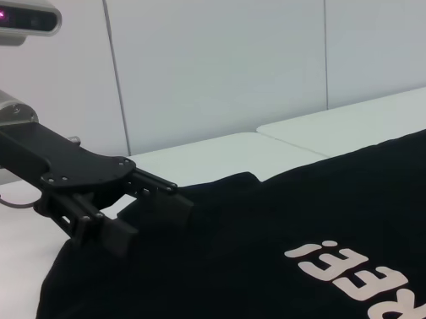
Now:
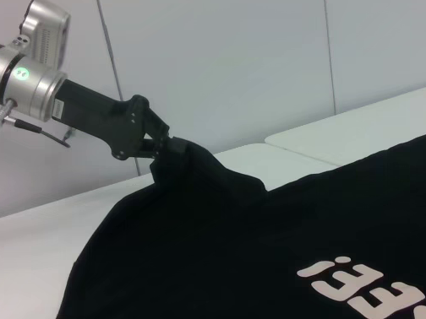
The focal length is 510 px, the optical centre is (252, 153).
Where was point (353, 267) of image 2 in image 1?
[340, 251]
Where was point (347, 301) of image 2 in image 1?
[333, 281]
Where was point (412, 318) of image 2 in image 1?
[395, 300]
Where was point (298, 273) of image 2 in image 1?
[286, 253]
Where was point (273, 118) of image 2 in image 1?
[266, 109]
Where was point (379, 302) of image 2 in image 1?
[364, 283]
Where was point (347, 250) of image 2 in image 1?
[334, 235]
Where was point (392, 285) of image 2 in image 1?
[377, 269]
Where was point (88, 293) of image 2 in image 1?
[76, 262]
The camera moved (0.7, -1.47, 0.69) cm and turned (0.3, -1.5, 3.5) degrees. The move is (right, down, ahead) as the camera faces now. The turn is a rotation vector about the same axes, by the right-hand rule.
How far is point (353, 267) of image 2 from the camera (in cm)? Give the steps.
In image 1: (340, 251)
Lens distortion: small
Without the rotation = (340, 251) rotated by (-0.3, 1.5, -3.5) degrees = (360, 248)
Shift in y = 248 - 267 = -19 px
Pixels from centre = 248 - 153 = 95 px
Depth = (focal length × move down - pixels from centre × move ahead) / shift = (510 × (-1.47) - 95 × 0.69) / (-19) = (-749.7 - 65.55) / (-19) = -815.25 / (-19) = 42.9 cm
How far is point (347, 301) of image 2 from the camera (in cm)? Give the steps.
In image 1: (333, 281)
Lens distortion: small
Without the rotation = (333, 281) rotated by (-0.3, 1.5, -3.5) degrees = (355, 279)
Shift in y = 279 - 301 = -22 px
Pixels from centre = 279 - 153 = 126 px
Depth = (focal length × move down - pixels from centre × move ahead) / shift = (510 × (-1.47) - 126 × 0.69) / (-22) = (-749.7 - 86.94) / (-22) = -836.64 / (-22) = 38.0 cm
